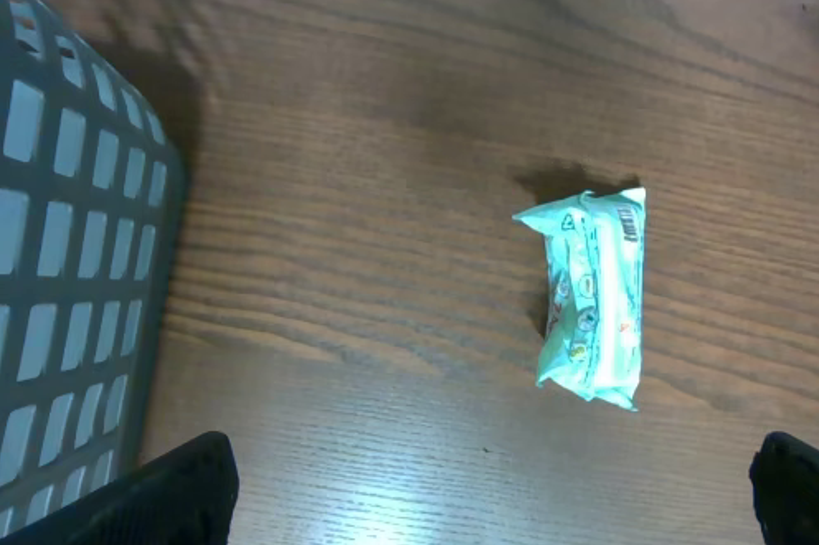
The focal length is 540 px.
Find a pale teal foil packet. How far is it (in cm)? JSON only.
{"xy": [590, 225], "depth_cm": 28.3}
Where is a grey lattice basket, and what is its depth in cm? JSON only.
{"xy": [68, 167], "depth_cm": 18.8}
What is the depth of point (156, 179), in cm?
26.0
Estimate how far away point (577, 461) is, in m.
0.317
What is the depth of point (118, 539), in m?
0.071
